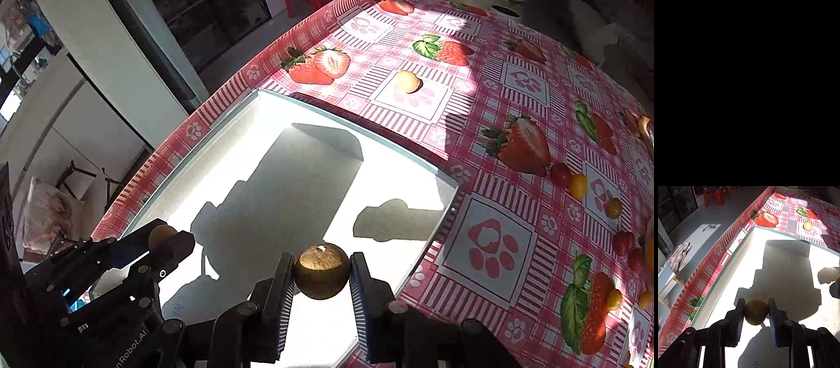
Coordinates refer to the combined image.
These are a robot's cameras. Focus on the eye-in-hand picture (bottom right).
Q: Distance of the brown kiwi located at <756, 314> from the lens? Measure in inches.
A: 4.1
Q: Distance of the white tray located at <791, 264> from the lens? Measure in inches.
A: 7.4
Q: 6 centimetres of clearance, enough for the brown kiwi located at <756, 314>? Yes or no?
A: yes
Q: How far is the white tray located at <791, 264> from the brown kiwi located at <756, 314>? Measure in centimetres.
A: 11.7
